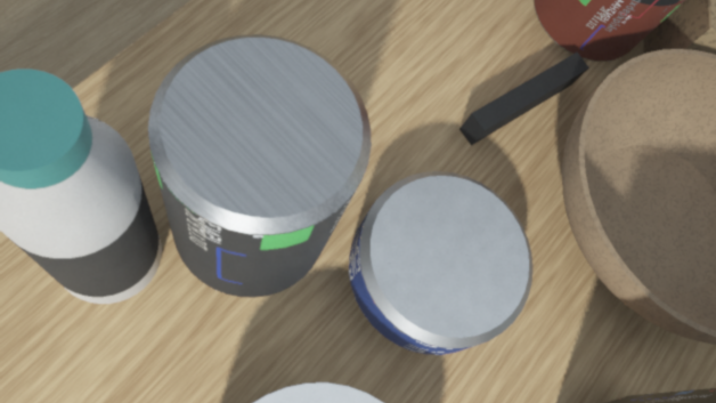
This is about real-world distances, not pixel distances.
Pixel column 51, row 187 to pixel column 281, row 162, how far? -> Approx. 2.6 in
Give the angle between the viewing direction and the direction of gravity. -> Approx. 23 degrees
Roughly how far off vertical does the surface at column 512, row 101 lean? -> Approx. 90 degrees
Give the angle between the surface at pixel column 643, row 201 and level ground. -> Approx. 0 degrees
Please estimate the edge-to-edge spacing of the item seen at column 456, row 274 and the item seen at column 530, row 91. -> Approx. 1.4 in
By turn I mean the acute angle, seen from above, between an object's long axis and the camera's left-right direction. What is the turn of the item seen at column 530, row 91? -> Approx. 35 degrees
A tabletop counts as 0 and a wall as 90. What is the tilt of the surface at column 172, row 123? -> Approx. 0 degrees
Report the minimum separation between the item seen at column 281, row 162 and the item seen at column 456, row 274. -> Approx. 0.5 in
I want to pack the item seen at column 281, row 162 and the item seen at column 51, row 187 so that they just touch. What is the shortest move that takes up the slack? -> Approx. 0.2 in
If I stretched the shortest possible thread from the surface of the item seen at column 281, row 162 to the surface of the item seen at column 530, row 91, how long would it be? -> Approx. 3.6 in
